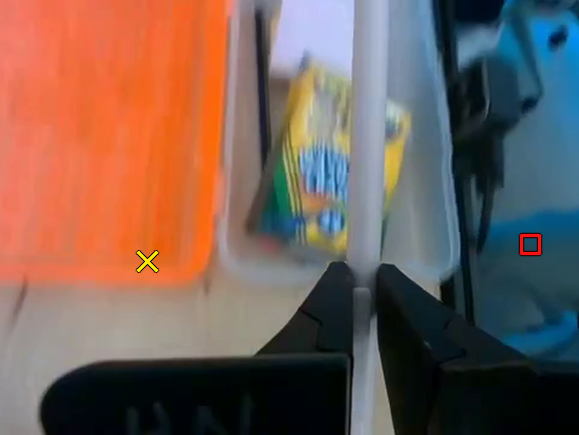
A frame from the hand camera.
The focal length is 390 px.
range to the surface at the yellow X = 0.221 meters
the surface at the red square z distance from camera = 0.599 meters
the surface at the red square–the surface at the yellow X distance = 0.603 meters
